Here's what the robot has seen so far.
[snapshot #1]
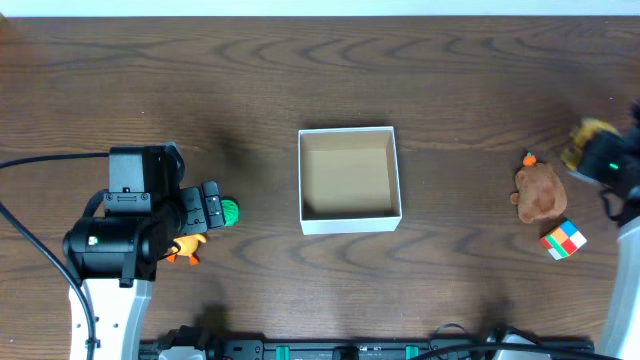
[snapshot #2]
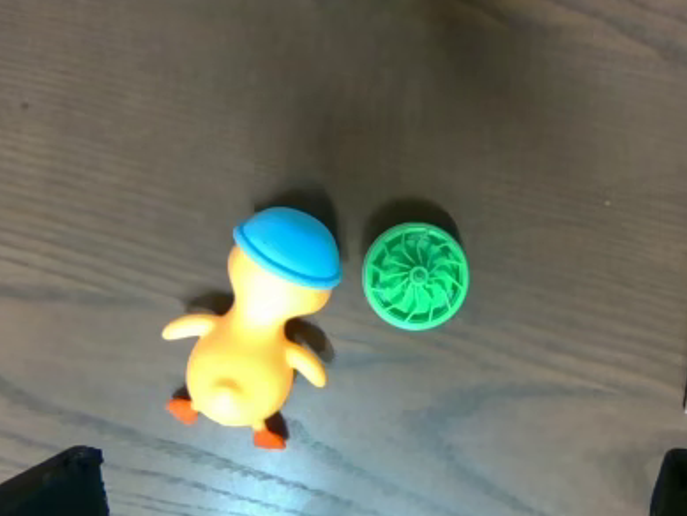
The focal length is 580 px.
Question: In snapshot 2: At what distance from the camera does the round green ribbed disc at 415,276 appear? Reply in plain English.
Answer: The estimated depth of the round green ribbed disc at 415,276 from the camera is 0.273 meters.

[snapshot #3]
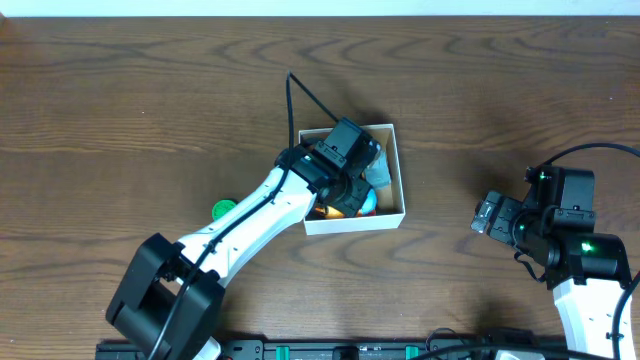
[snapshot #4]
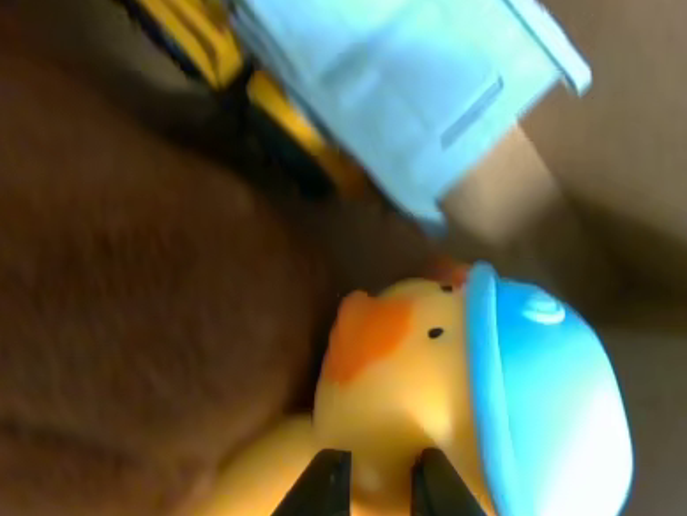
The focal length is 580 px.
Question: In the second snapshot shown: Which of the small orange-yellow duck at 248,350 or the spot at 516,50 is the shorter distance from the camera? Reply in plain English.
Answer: From the camera's viewpoint, the closer of the small orange-yellow duck at 248,350 and the spot at 516,50 is the small orange-yellow duck at 248,350.

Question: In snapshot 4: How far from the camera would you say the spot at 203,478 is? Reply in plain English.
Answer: From the lens, the spot at 203,478 is about 0.098 meters away.

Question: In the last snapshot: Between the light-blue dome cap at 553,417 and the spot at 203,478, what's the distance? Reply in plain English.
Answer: A string stretched from the light-blue dome cap at 553,417 to the spot at 203,478 would measure 0.060 meters.

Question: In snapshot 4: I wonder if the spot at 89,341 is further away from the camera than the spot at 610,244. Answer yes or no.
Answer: No

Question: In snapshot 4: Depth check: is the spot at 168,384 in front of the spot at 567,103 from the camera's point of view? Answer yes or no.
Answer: Yes

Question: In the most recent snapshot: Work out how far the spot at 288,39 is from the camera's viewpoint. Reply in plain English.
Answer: The camera is separated from the spot at 288,39 by 0.099 meters.

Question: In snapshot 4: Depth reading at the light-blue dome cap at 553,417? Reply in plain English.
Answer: Measured from the camera, the light-blue dome cap at 553,417 is 0.091 meters away.

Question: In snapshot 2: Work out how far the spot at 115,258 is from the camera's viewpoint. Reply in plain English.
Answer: The spot at 115,258 sits 0.302 meters from the camera.

